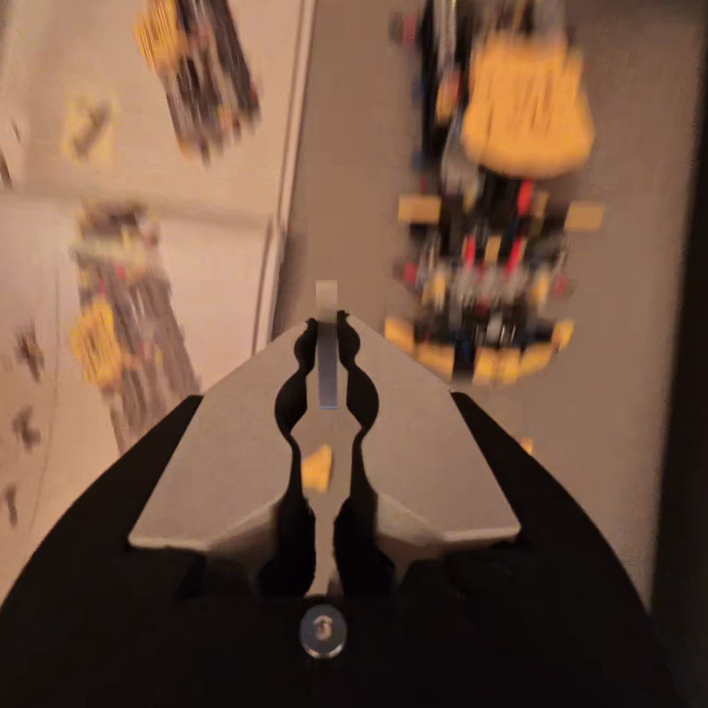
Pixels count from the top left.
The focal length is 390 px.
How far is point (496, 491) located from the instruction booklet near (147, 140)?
Roughly 28.4 cm.
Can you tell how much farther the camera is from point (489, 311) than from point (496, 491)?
Approximately 16.7 cm.
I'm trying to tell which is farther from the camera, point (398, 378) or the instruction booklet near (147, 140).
Looks like the instruction booklet near (147, 140).
